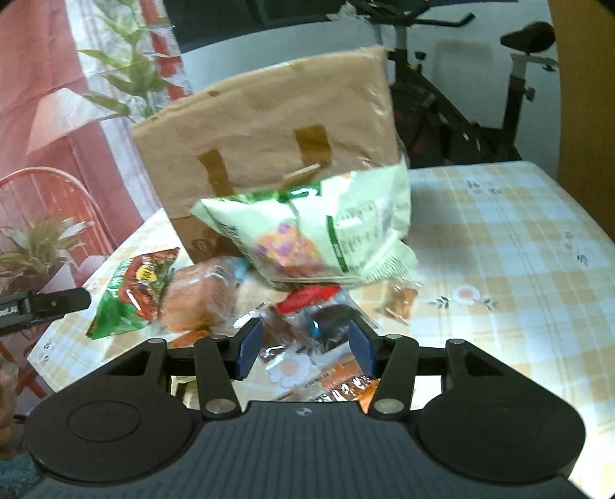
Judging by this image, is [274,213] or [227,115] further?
[227,115]

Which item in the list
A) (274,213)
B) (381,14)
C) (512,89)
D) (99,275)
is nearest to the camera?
(274,213)

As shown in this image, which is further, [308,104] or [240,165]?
[240,165]

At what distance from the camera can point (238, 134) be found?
0.823 ft

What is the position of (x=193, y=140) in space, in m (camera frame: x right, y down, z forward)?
(-0.113, -0.116, 0.264)

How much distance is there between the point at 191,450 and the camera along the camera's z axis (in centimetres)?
4.0

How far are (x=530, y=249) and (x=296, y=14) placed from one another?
1.62 m

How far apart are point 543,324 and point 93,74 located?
0.95m

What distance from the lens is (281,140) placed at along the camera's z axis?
244 mm

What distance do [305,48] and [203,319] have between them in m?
1.43

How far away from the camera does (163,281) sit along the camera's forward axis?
1.012 feet

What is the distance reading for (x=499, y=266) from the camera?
248 mm

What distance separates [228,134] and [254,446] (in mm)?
264

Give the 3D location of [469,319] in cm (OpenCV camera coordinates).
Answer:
(14.4, 5.9, 21.5)

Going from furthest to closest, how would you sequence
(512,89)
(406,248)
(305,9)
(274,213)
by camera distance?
1. (305,9)
2. (512,89)
3. (406,248)
4. (274,213)

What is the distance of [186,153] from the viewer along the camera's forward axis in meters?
0.28

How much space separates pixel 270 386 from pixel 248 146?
218mm

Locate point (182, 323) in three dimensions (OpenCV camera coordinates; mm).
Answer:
(-131, 76, 283)

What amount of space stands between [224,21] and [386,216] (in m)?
1.52

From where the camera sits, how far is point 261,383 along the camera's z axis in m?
0.23

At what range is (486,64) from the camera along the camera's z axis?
886 mm

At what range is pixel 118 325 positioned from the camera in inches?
11.50

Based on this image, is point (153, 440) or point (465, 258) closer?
point (153, 440)
